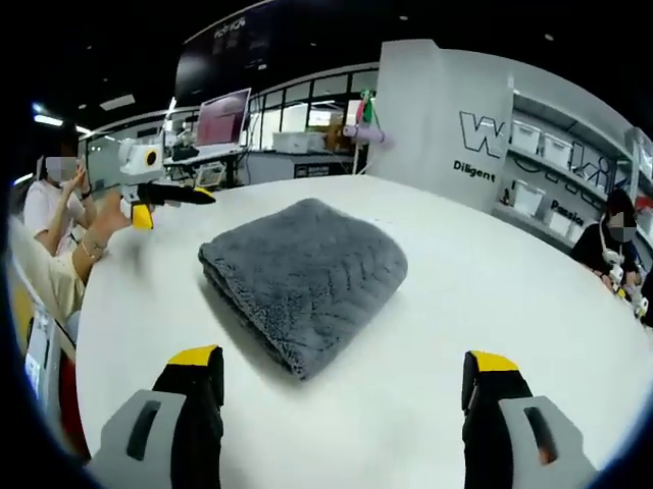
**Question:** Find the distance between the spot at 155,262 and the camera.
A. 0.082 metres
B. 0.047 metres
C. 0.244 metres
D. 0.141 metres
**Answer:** C

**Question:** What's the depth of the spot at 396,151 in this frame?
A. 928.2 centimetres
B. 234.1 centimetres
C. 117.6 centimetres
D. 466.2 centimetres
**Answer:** B

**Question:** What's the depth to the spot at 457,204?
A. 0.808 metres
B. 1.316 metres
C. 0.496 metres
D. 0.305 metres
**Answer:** A

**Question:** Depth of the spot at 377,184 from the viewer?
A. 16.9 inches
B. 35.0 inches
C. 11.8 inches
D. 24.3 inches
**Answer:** B

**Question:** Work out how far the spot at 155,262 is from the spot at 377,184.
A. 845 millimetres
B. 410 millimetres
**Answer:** A

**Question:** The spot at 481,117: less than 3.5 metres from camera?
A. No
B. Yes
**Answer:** B

